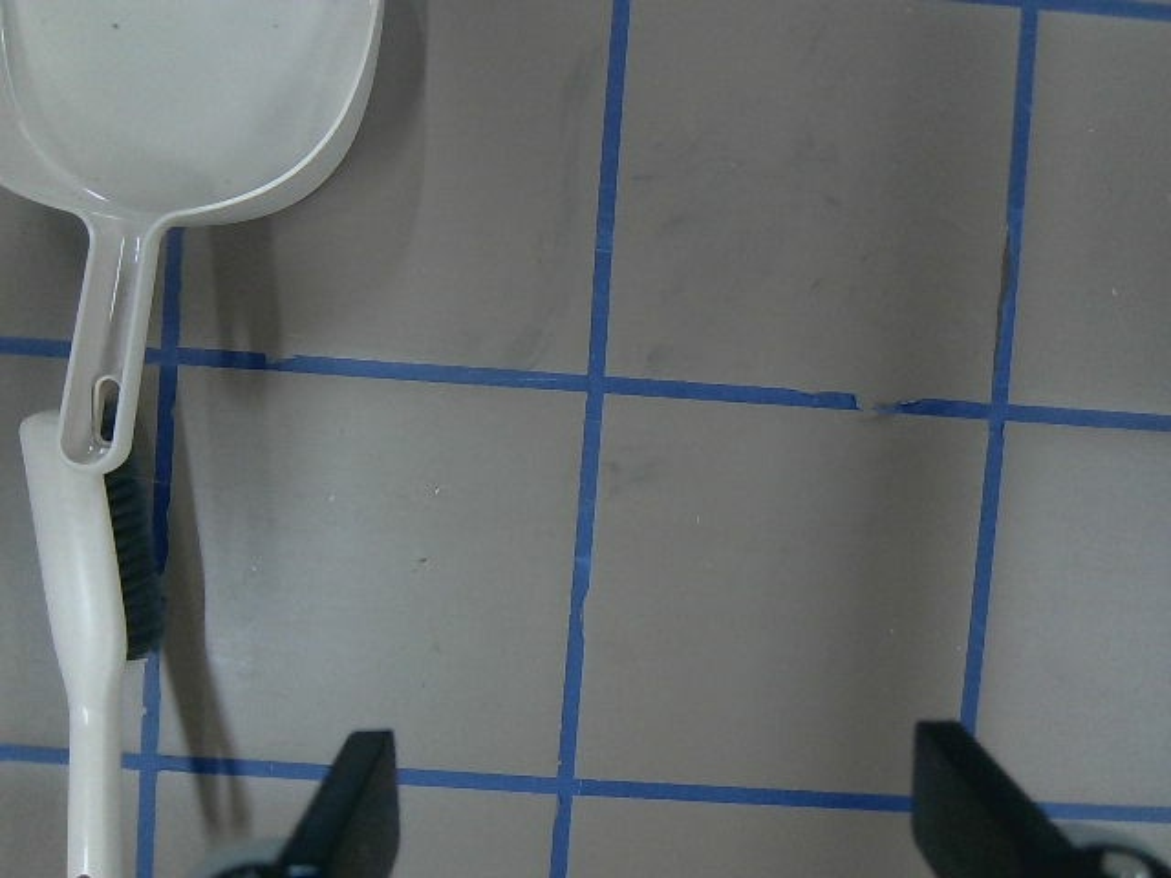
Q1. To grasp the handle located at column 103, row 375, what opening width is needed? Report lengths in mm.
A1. About 34mm

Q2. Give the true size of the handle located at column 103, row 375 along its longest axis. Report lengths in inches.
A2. About 4.9in

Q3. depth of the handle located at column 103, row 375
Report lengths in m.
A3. About 0.408m

